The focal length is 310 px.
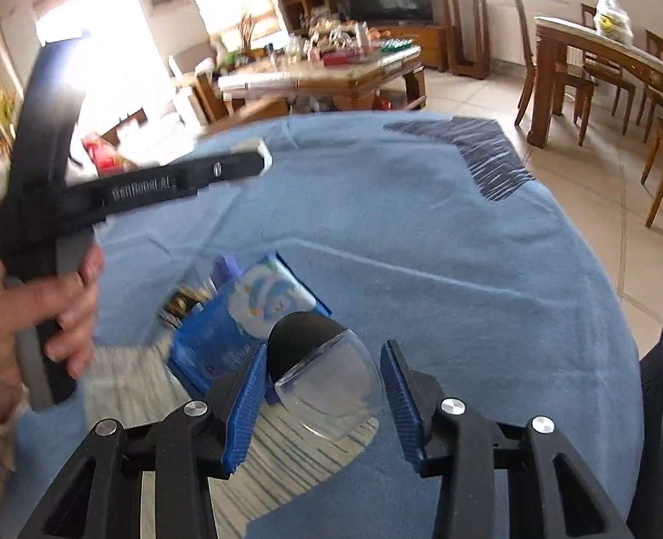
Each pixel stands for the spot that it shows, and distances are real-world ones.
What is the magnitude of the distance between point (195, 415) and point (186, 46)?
3.83 meters

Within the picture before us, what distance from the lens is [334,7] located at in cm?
268.3

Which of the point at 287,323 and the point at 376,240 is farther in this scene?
the point at 376,240

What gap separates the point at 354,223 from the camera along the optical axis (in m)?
0.20

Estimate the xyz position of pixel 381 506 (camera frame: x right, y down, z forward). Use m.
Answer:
(0.020, 0.091, 0.093)

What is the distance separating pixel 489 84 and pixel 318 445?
2.93 metres

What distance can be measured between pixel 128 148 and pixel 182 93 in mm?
984

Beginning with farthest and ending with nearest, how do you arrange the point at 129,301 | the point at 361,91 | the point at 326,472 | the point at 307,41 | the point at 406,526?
1. the point at 307,41
2. the point at 361,91
3. the point at 129,301
4. the point at 326,472
5. the point at 406,526

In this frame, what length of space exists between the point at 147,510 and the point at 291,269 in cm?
16.3

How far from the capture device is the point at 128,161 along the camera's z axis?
0.90m

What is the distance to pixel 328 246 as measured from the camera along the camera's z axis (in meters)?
0.19

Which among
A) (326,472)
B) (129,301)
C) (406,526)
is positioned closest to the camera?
(406,526)

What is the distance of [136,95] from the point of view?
2.39 m

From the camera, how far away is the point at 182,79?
94.14 inches

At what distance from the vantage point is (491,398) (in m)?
0.11

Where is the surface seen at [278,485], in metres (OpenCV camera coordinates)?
(-0.022, 0.091, 0.107)

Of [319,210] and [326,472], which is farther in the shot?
[319,210]

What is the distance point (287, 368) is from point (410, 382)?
51mm

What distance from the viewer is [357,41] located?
1.55 meters

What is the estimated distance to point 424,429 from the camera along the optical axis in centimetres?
7.0

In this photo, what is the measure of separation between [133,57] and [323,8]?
223.2 cm

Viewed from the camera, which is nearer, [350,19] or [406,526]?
[406,526]

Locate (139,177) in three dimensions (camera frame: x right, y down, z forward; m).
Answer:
(-0.073, -0.035, 0.098)
